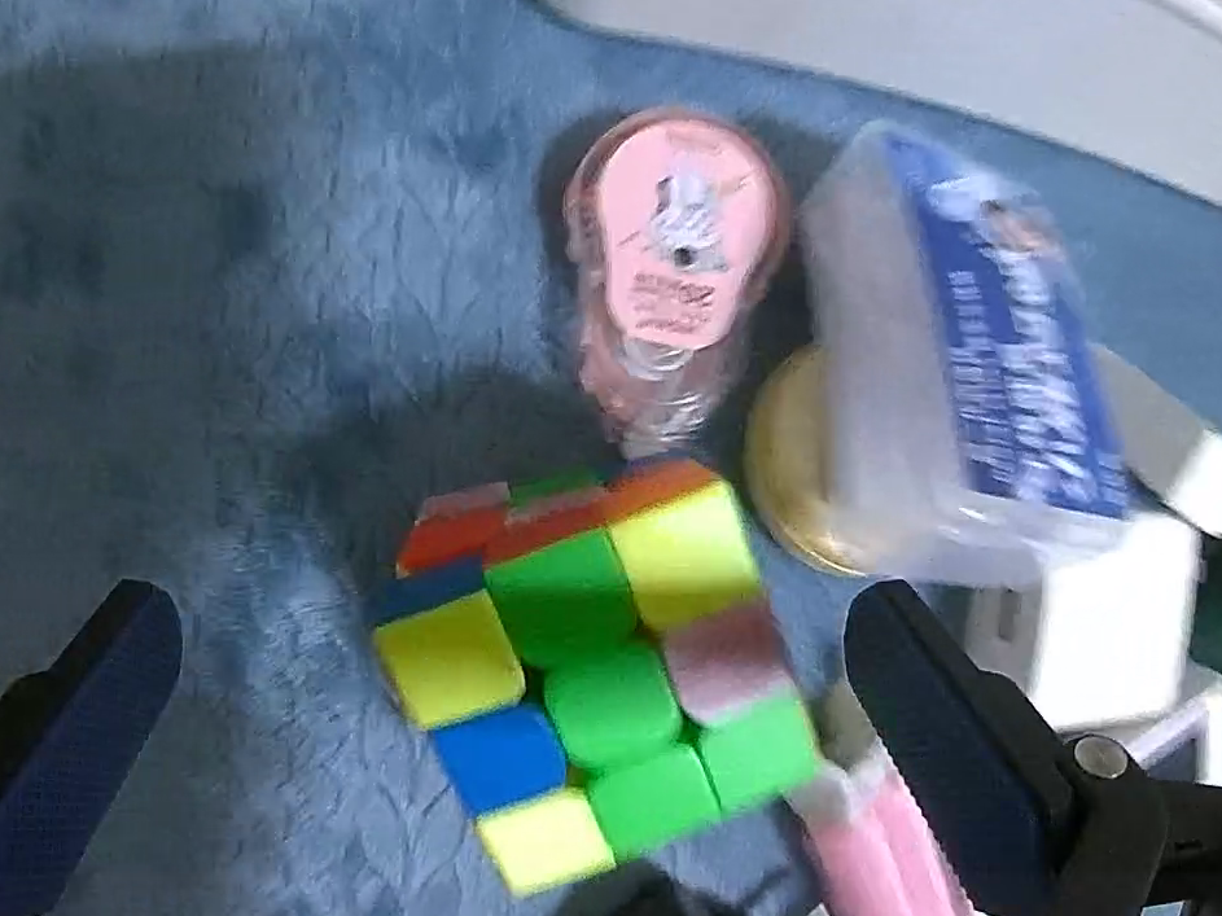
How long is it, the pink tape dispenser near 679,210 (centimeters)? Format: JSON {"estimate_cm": 6.6}
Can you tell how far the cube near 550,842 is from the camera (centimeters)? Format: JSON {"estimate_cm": 10.4}
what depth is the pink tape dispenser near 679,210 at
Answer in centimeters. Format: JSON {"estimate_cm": 15.5}
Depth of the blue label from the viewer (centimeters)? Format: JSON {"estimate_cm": 11.7}
